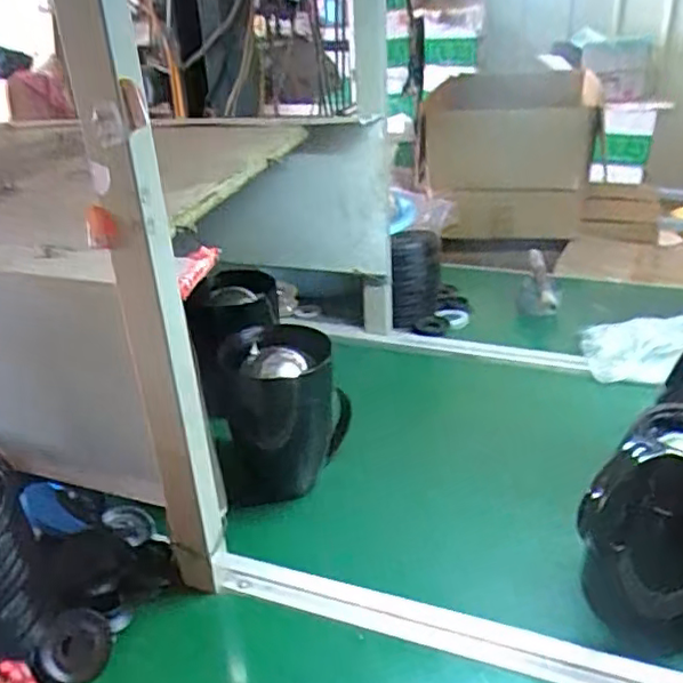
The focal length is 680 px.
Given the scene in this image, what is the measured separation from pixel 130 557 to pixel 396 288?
65.5 cm

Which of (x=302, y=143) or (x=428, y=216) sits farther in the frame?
(x=428, y=216)

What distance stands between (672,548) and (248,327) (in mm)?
506

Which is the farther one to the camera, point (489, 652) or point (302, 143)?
point (302, 143)

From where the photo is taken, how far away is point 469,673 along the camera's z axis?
0.601m

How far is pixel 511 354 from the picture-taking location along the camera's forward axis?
109.6 cm

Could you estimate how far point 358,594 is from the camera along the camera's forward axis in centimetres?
67.2

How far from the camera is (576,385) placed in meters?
1.026

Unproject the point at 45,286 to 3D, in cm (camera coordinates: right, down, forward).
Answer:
(-27.5, -5.1, 62.6)

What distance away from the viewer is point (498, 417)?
0.998 meters

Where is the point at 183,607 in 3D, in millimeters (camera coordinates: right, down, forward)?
(-155, 261, 664)

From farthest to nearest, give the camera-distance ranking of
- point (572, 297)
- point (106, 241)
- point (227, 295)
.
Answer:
point (572, 297) > point (227, 295) > point (106, 241)

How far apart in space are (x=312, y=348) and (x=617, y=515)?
1.203ft

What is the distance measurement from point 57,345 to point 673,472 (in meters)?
0.590

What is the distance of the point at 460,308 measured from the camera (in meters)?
1.197

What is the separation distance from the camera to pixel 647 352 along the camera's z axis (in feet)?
3.289

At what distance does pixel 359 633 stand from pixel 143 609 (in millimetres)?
211

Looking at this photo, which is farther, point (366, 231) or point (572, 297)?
point (572, 297)

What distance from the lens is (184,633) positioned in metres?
0.641

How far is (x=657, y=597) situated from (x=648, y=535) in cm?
6.1

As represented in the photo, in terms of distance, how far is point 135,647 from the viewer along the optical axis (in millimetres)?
632

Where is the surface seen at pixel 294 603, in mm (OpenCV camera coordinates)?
(-47, 261, 674)

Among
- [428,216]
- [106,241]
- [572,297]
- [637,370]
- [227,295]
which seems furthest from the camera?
[428,216]
